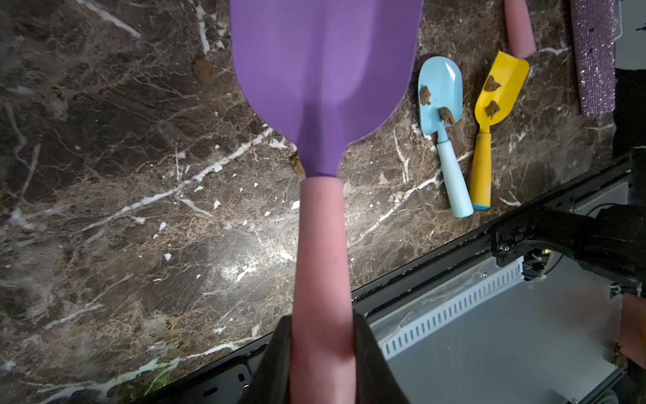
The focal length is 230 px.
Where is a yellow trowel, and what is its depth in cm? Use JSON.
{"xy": [510, 69], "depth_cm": 32.0}
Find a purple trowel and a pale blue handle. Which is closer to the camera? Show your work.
Purple trowel: pixel (324, 56), depth ≈ 9.1 cm
Pale blue handle: pixel (454, 178), depth ≈ 30.9 cm
Depths: 9.1 < 30.9
Answer: purple trowel
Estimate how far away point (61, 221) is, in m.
0.204
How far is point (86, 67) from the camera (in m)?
0.195
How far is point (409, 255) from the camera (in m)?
0.333
